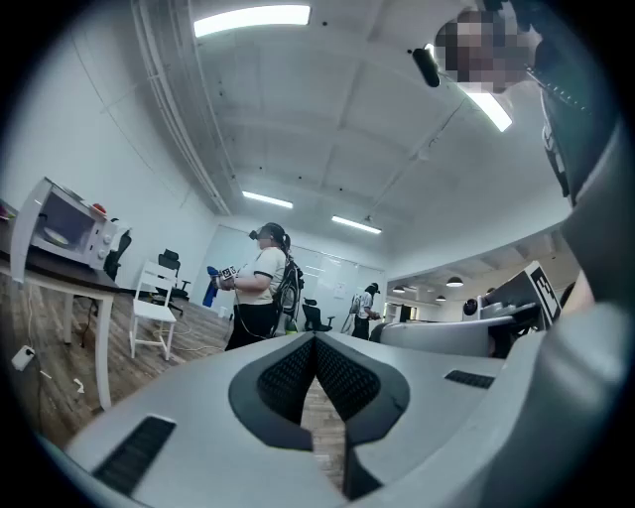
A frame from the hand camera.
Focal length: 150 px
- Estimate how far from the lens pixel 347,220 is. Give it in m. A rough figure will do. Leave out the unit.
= 3.21
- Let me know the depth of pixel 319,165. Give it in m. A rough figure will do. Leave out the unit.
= 3.04
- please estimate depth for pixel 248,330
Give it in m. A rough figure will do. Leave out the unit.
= 0.91
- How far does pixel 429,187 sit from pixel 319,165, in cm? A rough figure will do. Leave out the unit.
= 247
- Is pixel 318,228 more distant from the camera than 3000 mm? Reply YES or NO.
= YES
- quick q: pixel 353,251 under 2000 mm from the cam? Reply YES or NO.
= NO
